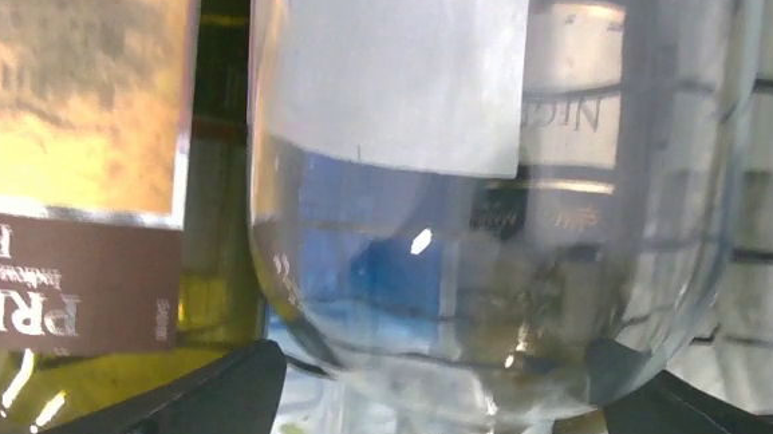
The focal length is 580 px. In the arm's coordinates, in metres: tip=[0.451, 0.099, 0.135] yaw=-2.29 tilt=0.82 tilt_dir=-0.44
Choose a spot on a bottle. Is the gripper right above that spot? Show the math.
Bottle: at (90, 288)
Where the gripper would land: (526, 296)
Gap right in the picture ≈ -0.055 m
Gap up in the picture ≈ 0.020 m
Picture right, in the arm's axes = (cos(yaw), sin(yaw)) = (cos(-2.29), sin(-2.29)) = (-0.659, -0.752)
Picture up, in the arm's axes = (-sin(yaw), cos(yaw)) = (0.752, -0.659)
Move = gap right * picture right + gap up * picture up = -0.055 * (-0.659, -0.752) + 0.020 * (0.752, -0.659) = (0.051, 0.028) m
Goal = tip + move = (0.451, 0.099) + (0.051, 0.028) = (0.502, 0.127) m
Distance to move = sqrt(0.051^2 + 0.028^2) = 0.058 m
Lined up (within 0.02 m)? 0.058 >= 0.02, so no
